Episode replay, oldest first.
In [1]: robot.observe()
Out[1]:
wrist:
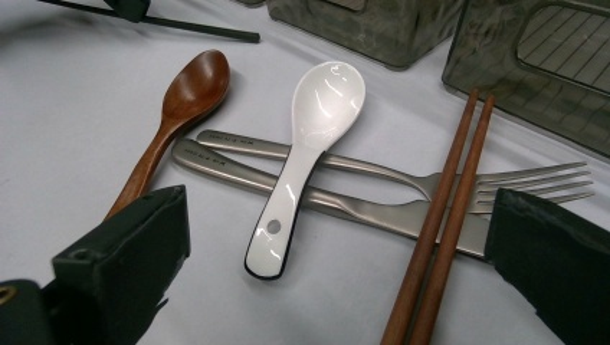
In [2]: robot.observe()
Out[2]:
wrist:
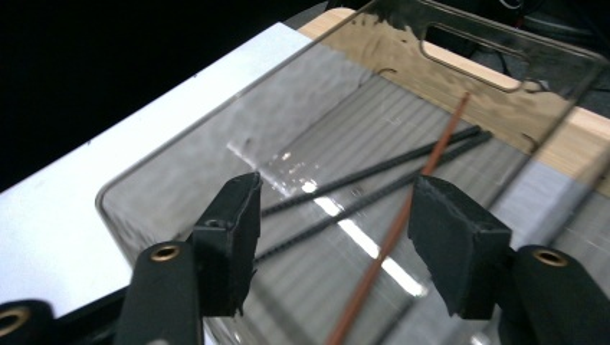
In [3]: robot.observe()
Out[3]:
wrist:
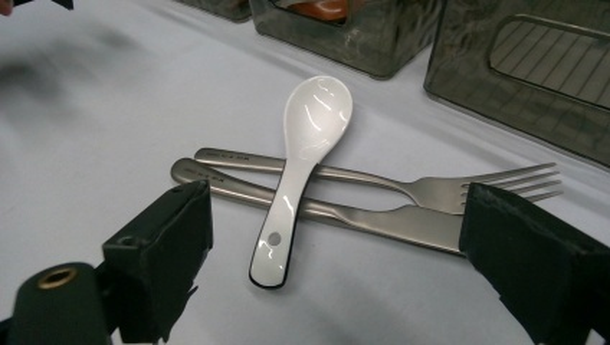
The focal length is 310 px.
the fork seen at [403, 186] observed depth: 6.5 inches
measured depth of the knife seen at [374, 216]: 6.1 inches
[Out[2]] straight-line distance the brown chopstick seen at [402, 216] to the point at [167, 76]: 26.6 inches
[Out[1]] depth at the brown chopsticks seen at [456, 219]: 5.2 inches
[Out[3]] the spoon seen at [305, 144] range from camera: 7.0 inches
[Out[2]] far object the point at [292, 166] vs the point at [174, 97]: The point at [174, 97]
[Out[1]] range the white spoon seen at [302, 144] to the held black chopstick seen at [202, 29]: 7.0 inches
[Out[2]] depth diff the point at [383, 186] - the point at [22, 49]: -9.9 inches
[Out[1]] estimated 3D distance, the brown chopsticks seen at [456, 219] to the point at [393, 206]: 1.1 inches
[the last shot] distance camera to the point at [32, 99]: 10.6 inches
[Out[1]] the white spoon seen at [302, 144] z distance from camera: 6.4 inches
